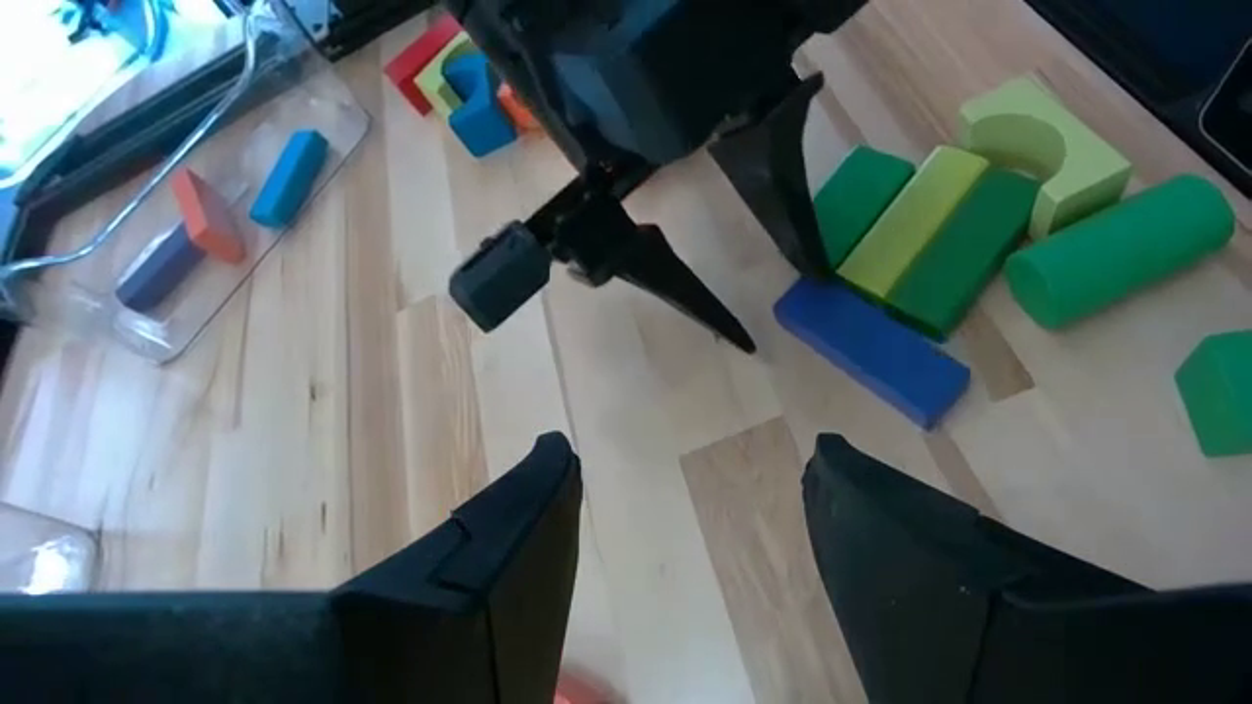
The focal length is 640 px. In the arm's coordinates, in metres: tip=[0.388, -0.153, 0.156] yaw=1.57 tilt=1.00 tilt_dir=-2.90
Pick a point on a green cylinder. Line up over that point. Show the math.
Green cylinder: pixel (1145, 237)
Spot straight below the gripper: (806, 633)
Offset right in the image ≈ 0.135 m
Offset up in the image ≈ 0.107 m
Image right, in the arm's axes = (cos(yaw), sin(yaw)) = (cos(1.57), sin(1.57)) = (0.001, 1.000)
Image up, in the arm's axes = (-sin(yaw), cos(yaw)) = (-1.000, 0.001)
Move = offset right * image right + offset up * image up = 0.135 * (0.001, 1.000) + 0.107 * (-1.000, 0.001) = (-0.107, 0.135) m
Target = tip + move = (0.388, -0.153) + (-0.107, 0.135) = (0.281, -0.018) m
Length of the move = sqrt((-0.107)^2 + 0.135^2) = 0.172 m
Lined up before moving (within 0.02 m)? 0.172 >= 0.02, so no
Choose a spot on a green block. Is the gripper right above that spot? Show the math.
Green block: pixel (953, 266)
Spot straight below the gripper: (806, 633)
Offset right in the image ≈ 0.079 m
Offset up in the image ≈ 0.121 m
Image right, in the arm's axes = (cos(yaw), sin(yaw)) = (cos(1.57), sin(1.57)) = (0.001, 1.000)
Image up, in the arm's axes = (-sin(yaw), cos(yaw)) = (-1.000, 0.001)
Move = offset right * image right + offset up * image up = 0.079 * (0.001, 1.000) + 0.121 * (-1.000, 0.001) = (-0.121, 0.079) m
Target = tip + move = (0.388, -0.153) + (-0.121, 0.079) = (0.267, -0.074) m
Length of the move = sqrt((-0.121)^2 + 0.079^2) = 0.145 m
Lined up (within 0.02 m)? 0.145 >= 0.02, so no
